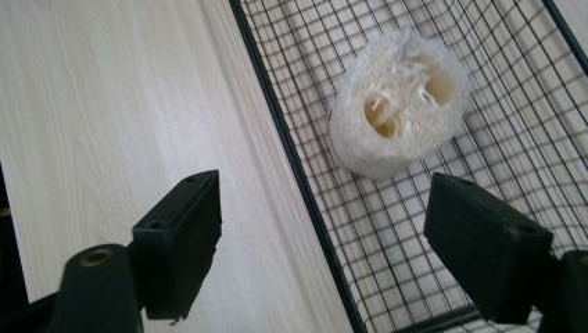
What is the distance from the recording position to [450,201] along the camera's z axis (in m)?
0.09

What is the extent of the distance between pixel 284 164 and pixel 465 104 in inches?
4.96

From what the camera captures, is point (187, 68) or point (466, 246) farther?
point (187, 68)

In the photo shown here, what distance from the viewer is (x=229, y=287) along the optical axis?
22.0cm

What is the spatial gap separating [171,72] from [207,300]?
7.24 inches

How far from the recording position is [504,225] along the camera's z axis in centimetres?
6.6

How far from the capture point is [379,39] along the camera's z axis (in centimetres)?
14.1

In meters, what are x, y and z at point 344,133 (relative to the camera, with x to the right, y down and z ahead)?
(0.026, -0.016, 0.153)

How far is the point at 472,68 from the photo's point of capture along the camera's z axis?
22.0 cm

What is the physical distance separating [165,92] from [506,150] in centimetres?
26.4

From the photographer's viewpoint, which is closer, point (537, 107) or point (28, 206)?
point (537, 107)

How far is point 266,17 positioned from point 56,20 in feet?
0.65

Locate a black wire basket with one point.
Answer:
(305, 188)

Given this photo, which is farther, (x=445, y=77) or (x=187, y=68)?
(x=187, y=68)

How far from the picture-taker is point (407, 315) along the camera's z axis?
20.3cm

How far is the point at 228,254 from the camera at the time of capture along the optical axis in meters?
0.22

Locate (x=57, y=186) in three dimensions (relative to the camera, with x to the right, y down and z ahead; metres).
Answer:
(-0.197, 0.017, 0.249)

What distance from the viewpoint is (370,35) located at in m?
0.23
